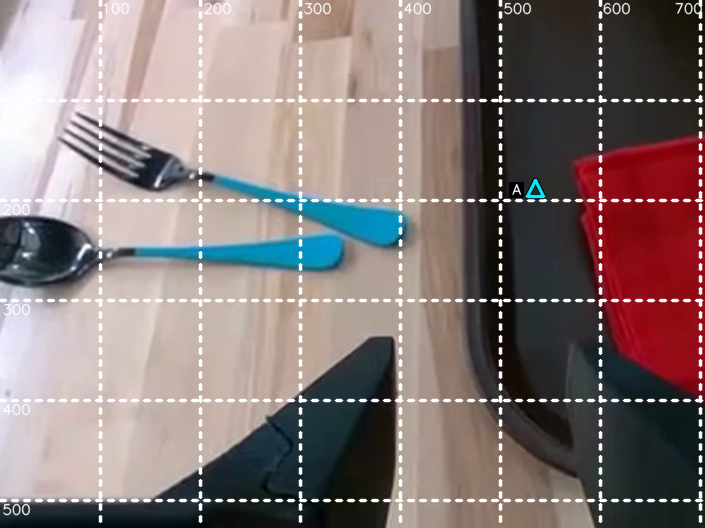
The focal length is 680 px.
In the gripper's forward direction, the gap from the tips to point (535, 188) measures 23.0 cm.
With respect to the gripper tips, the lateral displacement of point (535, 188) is 4.1 cm right.
